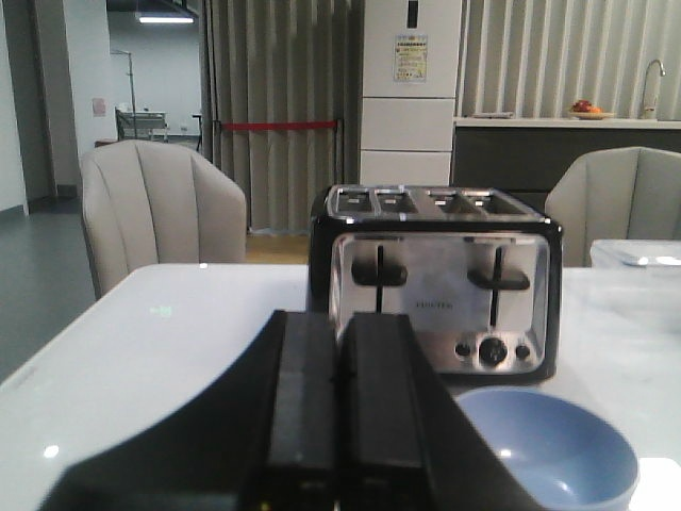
depth of point <628, 424>
Don't use digits. forty-eight centimetres
depth of point <542, 217>
Don't use digits. fifty-two centimetres
depth of point <154, 483>
Don't use digits. six centimetres
depth of point <51, 396>
Don't use digits. fifty-one centimetres
depth of point <412, 361>
Don't use digits. ten centimetres
depth of point <380, 429>
Don't use digits. eight centimetres
